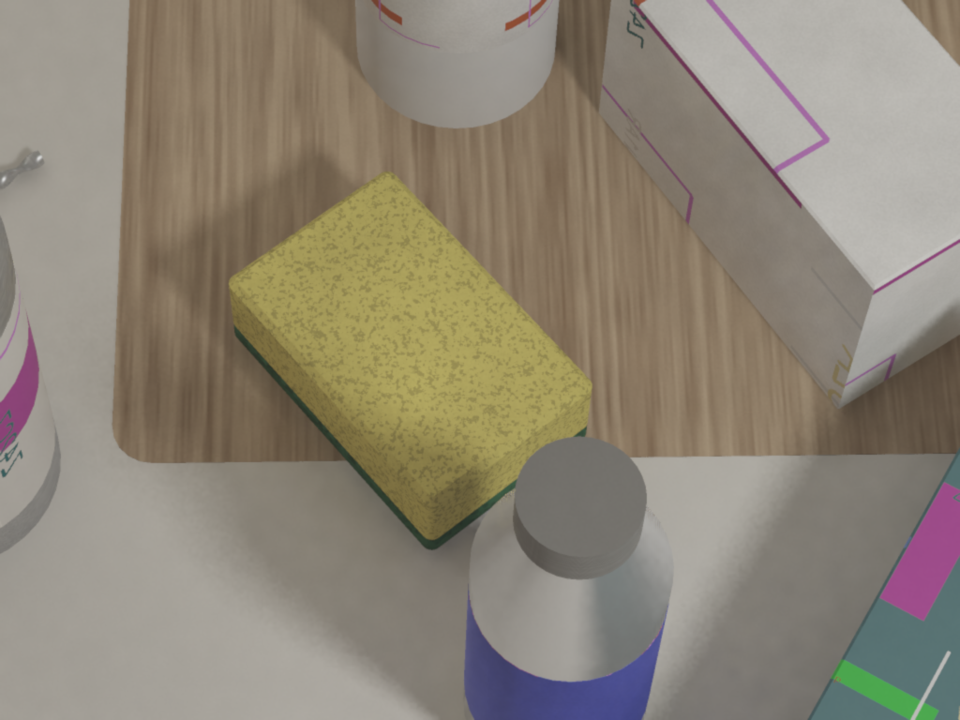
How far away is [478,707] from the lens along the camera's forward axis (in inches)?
28.30

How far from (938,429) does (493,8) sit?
17.2 cm

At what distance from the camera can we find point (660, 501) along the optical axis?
2.554ft

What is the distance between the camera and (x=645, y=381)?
79.5 centimetres

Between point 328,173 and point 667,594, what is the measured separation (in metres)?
0.213

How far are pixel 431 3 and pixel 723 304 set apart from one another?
0.398 ft

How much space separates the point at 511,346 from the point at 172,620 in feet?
0.387

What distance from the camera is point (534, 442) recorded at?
760 millimetres

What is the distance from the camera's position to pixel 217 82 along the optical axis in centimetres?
83.9

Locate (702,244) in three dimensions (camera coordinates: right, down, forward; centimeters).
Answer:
(6.5, -3.4, 81.6)

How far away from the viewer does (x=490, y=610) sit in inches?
26.04

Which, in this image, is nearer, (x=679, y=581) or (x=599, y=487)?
(x=599, y=487)

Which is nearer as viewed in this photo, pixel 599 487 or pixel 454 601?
pixel 599 487

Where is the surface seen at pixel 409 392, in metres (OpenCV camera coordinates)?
(-0.019, 0.009, 0.756)

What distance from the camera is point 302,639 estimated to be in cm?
75.7

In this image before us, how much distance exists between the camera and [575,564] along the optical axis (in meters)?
0.632

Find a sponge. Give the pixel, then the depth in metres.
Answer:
(408, 357), 0.761 metres

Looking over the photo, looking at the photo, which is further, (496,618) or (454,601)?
(454,601)
